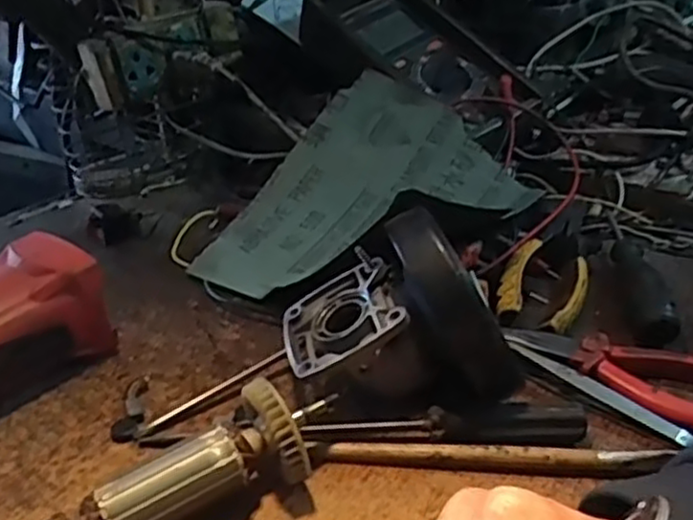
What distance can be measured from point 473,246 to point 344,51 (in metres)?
0.275

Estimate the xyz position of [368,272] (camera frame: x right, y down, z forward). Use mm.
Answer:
(12, 7, 404)

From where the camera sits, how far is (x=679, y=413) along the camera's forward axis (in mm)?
370

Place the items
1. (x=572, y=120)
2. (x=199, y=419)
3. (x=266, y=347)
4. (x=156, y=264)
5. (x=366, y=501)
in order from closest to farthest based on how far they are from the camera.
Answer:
(x=366, y=501), (x=199, y=419), (x=266, y=347), (x=156, y=264), (x=572, y=120)

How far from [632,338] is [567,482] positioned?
0.425 feet

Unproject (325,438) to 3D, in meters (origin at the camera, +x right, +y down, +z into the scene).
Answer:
(-0.010, 0.089, 0.368)

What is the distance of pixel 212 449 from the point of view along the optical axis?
1.035 ft

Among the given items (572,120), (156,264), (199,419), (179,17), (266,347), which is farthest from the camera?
(572,120)

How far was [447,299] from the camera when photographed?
346mm

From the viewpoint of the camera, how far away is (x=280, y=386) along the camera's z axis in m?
0.408

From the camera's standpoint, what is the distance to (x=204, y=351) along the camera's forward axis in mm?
443

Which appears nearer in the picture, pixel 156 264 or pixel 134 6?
pixel 156 264

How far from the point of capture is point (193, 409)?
0.392m

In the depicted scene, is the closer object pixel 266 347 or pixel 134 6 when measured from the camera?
pixel 266 347

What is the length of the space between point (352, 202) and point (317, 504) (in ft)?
0.847

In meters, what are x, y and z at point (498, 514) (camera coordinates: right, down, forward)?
(0.043, 0.072, 0.208)

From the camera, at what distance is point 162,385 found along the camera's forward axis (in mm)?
416

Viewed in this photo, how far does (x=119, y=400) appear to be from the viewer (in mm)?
403

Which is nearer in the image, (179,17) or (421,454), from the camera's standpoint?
(421,454)

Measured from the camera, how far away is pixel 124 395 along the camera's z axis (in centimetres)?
40.3

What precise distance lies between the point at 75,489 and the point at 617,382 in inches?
10.95

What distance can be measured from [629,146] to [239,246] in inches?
13.01
